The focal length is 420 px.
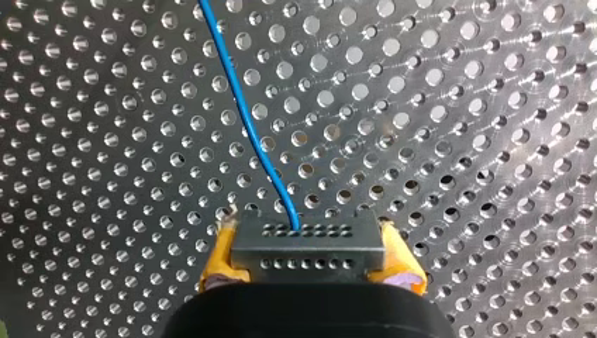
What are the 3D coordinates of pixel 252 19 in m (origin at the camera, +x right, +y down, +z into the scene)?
(-0.026, -0.090, 0.237)

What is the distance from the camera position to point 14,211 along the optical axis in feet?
0.987

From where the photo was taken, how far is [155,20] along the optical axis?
0.246 m

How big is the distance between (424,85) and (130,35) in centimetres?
17.2

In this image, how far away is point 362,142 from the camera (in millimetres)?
246

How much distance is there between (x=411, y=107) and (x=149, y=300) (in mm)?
222

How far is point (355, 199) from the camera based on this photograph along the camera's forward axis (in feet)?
0.843

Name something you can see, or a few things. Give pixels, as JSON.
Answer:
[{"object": "blue cable", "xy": [249, 127]}, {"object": "dark grey connector", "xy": [306, 247]}]

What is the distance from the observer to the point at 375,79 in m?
0.235

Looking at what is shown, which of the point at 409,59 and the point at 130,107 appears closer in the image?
the point at 409,59

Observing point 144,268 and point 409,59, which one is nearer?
point 409,59

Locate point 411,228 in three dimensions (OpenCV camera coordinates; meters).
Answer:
(0.067, 0.029, 0.256)

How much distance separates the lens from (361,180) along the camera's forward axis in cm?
25.4

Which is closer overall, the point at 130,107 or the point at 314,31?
the point at 314,31

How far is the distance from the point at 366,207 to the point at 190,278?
0.429 feet

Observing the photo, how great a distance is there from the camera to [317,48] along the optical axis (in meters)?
0.235

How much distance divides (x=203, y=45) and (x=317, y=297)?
20.5cm

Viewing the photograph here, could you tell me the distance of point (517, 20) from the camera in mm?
216
